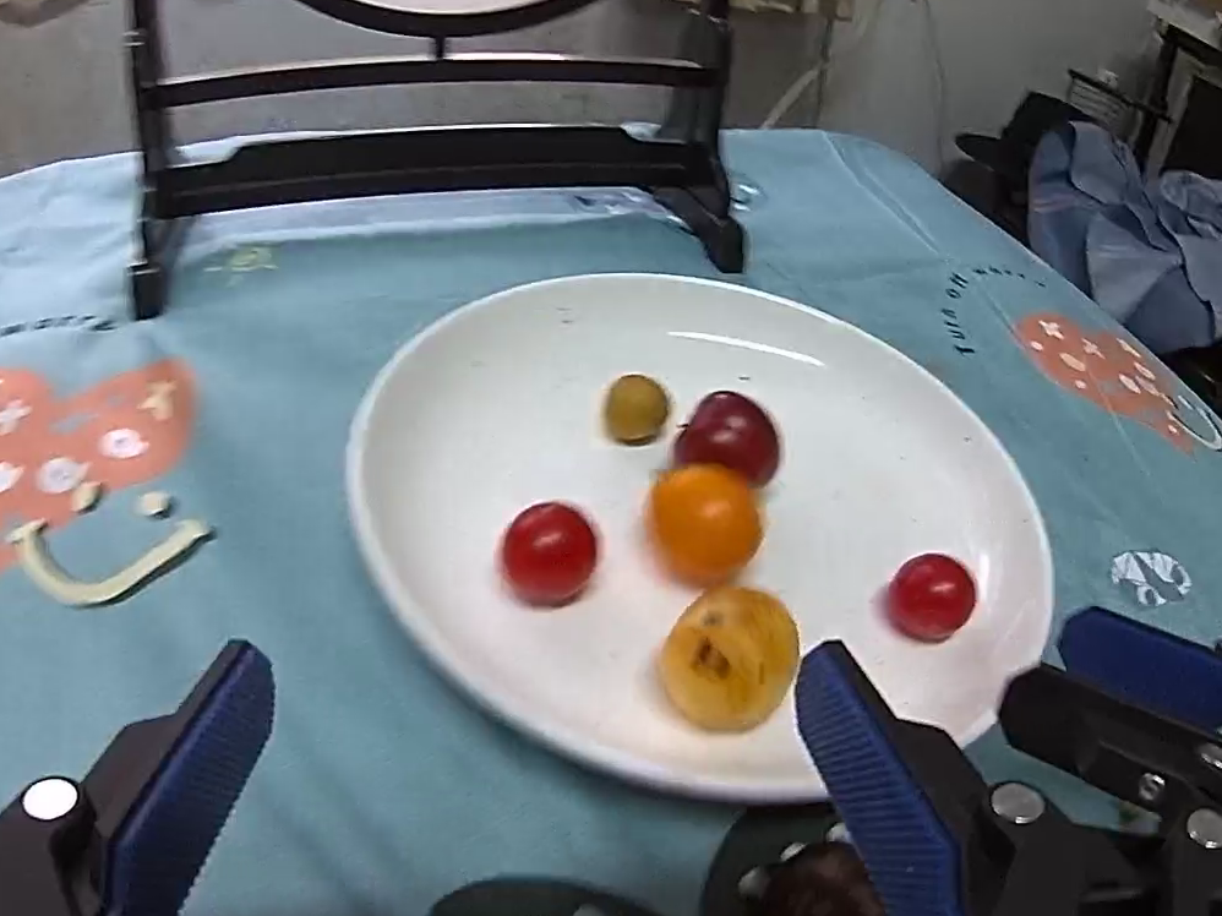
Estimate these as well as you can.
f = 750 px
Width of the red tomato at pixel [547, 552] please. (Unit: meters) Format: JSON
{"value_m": 0.029}
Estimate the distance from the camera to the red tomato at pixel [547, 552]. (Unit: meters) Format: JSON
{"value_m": 0.220}
